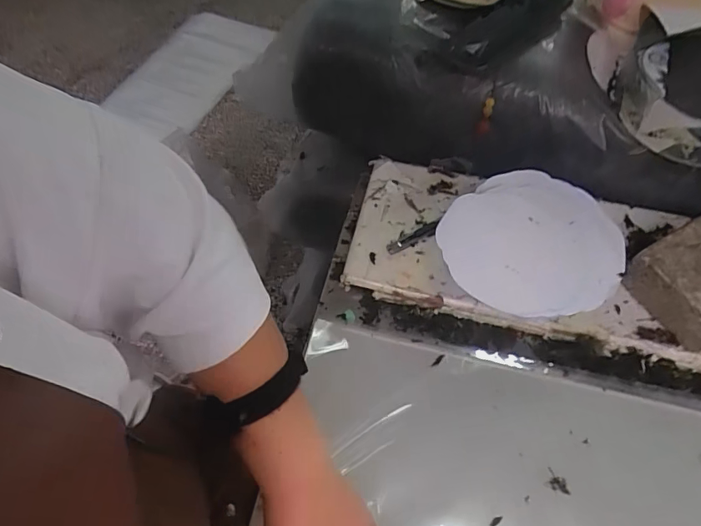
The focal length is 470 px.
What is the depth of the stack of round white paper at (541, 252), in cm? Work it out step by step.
Edge pixels: (436, 243), (625, 243)
Real size ≈ 18.8 cm
Apparent size = 625 − 436 = 189 px
Distance = focal length × real size / apparent size = 470 × 18.8 / 189 = 46.8 cm
